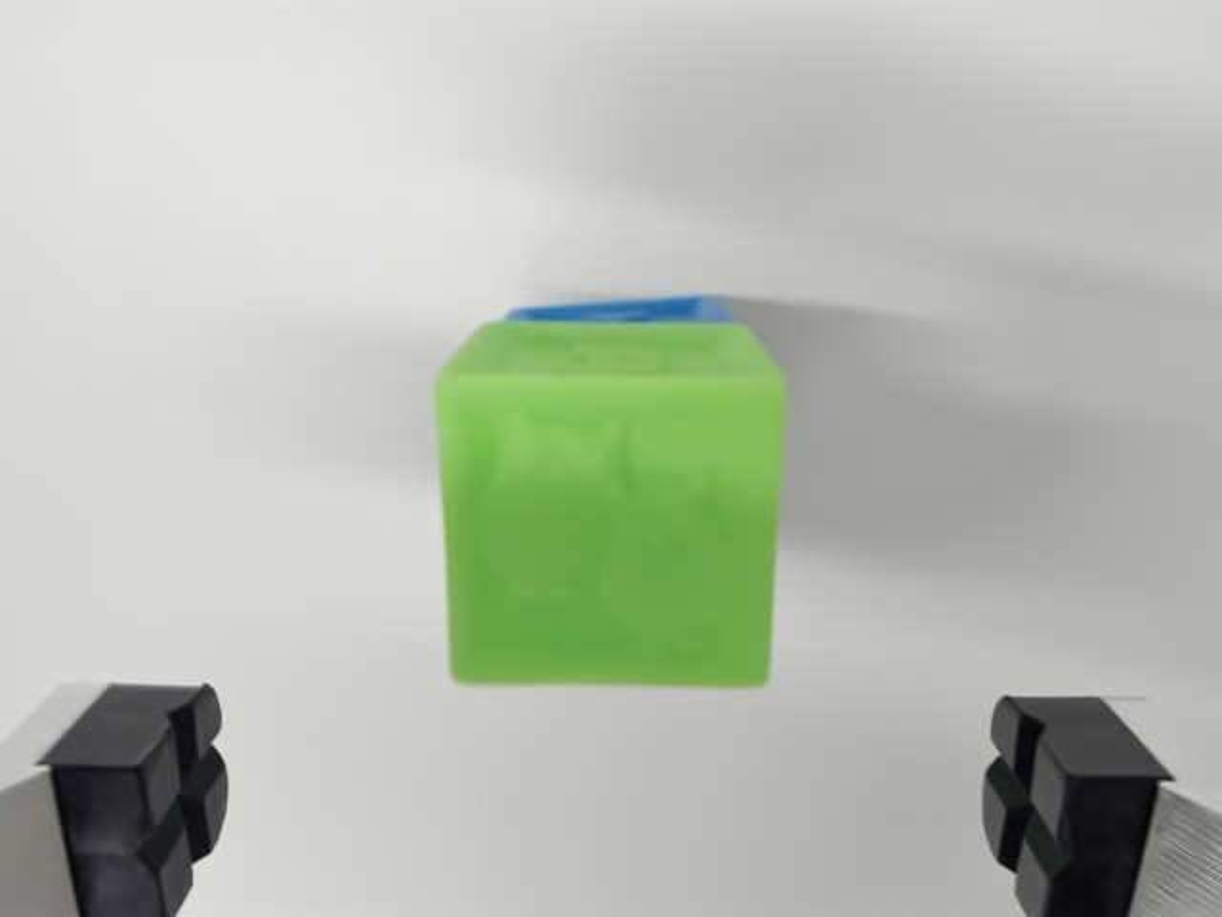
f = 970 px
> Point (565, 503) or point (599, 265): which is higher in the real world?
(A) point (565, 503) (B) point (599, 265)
(A)
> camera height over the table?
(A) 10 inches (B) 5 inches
(A)
